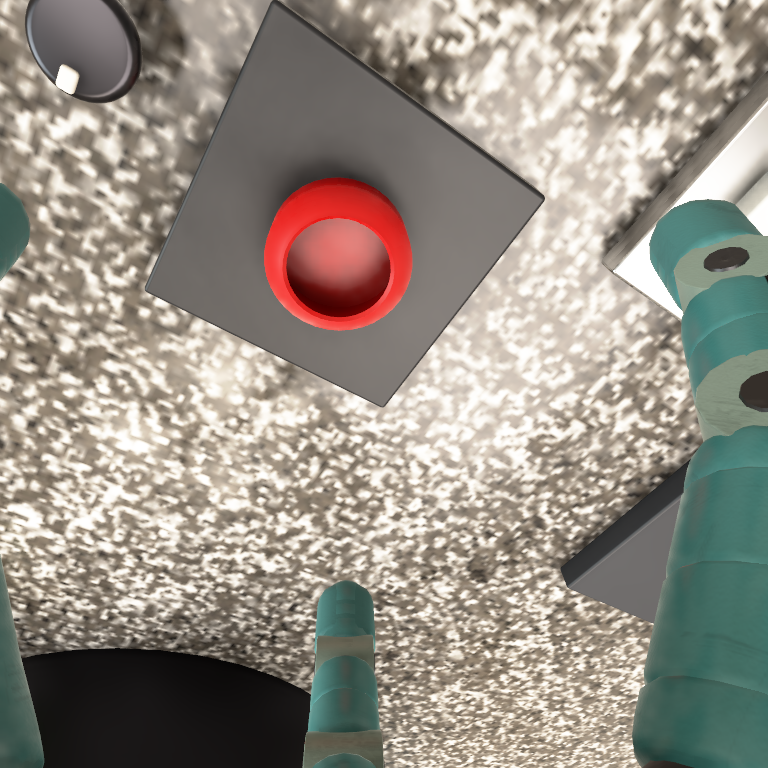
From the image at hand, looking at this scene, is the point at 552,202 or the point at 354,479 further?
the point at 354,479

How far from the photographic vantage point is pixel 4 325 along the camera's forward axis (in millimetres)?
273

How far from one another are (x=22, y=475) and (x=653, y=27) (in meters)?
0.39

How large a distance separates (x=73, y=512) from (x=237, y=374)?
0.499 feet

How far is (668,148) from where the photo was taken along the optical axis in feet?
0.80

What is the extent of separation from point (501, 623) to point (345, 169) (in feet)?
1.20

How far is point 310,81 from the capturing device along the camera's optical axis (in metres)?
0.21

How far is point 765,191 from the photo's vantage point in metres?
0.23

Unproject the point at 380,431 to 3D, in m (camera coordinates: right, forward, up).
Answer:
(-0.002, 0.323, -0.028)

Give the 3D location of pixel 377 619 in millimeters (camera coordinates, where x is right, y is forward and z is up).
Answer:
(-5, 425, -181)

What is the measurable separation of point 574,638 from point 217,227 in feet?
1.38

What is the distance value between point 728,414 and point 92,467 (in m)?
0.34

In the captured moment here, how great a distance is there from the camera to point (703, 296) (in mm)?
90

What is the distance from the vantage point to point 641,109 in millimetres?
235

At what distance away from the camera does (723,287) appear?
88 millimetres

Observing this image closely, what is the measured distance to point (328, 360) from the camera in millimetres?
274

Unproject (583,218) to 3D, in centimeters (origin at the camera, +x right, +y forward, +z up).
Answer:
(9.4, 26.0, 7.8)

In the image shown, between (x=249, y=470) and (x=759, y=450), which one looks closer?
(x=759, y=450)

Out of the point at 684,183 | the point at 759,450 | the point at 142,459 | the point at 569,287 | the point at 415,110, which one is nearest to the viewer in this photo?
the point at 759,450

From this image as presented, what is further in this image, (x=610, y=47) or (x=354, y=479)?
(x=354, y=479)

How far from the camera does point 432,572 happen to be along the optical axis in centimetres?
39.7

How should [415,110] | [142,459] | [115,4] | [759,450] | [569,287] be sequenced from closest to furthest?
[759,450]
[115,4]
[415,110]
[569,287]
[142,459]

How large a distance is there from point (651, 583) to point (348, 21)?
388 millimetres
